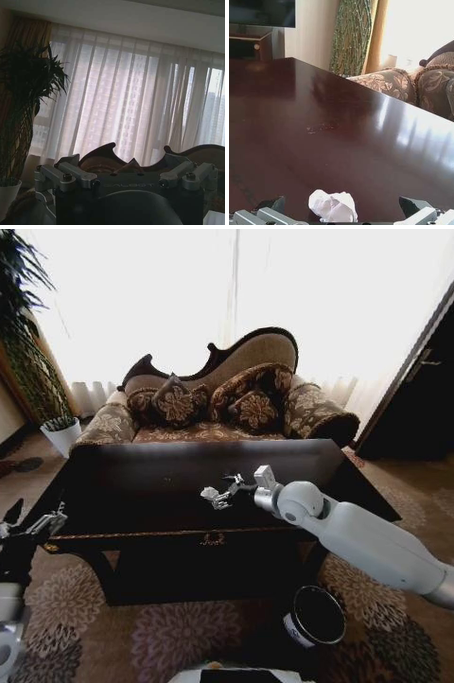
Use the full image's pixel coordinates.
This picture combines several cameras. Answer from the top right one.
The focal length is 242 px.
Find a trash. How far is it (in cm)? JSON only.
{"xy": [332, 206], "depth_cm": 22.3}
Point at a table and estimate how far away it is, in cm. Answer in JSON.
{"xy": [260, 120], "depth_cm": 39.8}
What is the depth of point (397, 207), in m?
0.254
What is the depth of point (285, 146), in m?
0.335
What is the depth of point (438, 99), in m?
1.346
